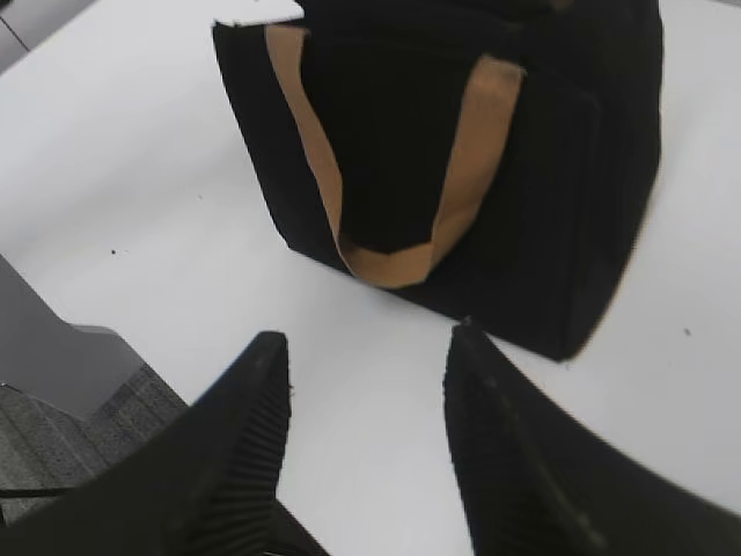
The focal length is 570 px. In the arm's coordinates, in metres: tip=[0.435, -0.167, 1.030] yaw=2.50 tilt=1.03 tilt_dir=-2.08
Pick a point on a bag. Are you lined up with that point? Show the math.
Bag: at (463, 116)
Where the gripper would land if lowered vertically: (459, 542)
Offset right in the picture ~ 0.033 m
Offset up in the picture ~ 0.170 m
Picture right, in the arm's axes = (cos(yaw), sin(yaw)) = (cos(2.50), sin(2.50)) = (-0.801, 0.598)
Picture up, in the arm's axes = (-sin(yaw), cos(yaw)) = (-0.598, -0.801)
Move = offset right * picture right + offset up * picture up = 0.033 * (-0.801, 0.598) + 0.170 * (-0.598, -0.801) = (-0.128, -0.116) m
Target = tip + move = (0.435, -0.167) + (-0.128, -0.116) = (0.307, -0.283) m
Distance to move = sqrt((-0.128)**2 + (-0.116)**2) = 0.173 m
Lined up (within 0.02 m)? 0.173 >= 0.02, so no
